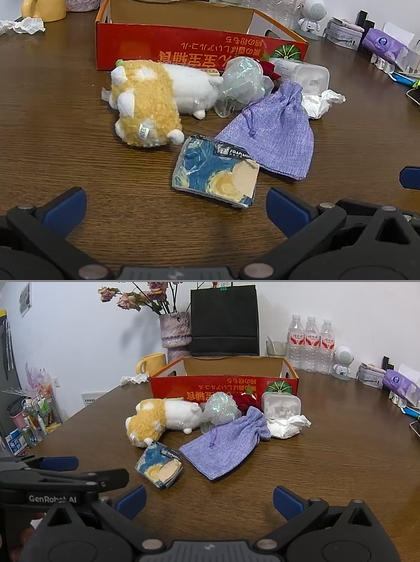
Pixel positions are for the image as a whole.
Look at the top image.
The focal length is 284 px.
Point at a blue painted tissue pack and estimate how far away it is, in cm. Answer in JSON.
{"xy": [216, 173], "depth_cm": 22.0}
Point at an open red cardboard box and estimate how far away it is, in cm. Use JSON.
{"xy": [197, 48], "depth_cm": 38.8}
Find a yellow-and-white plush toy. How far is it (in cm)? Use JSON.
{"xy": [148, 101], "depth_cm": 23.7}
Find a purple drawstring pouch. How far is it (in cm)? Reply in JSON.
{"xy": [273, 131], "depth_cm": 29.7}
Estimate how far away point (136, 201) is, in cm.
21.1
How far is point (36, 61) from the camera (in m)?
0.396
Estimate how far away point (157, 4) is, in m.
0.553
